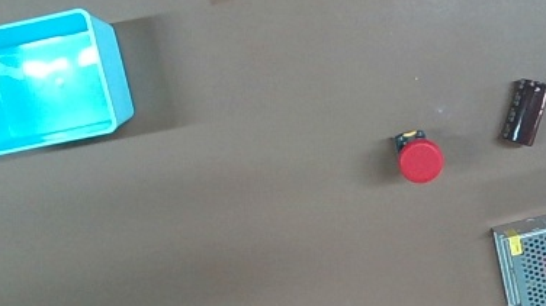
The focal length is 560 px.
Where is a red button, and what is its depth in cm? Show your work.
Position in the image: (420, 158)
Edges: (399, 168), (442, 154)
Size in pixels = √((442 − 399)² + (168 − 154)²) = 45 px
Physical size ≈ 3.9 cm
Distance from the camera = focal length × physical size / size in pixels = 560 × 3.9 / 45 = 48.5 cm
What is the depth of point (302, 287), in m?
0.584
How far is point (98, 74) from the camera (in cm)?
55.1
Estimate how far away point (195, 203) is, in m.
0.571
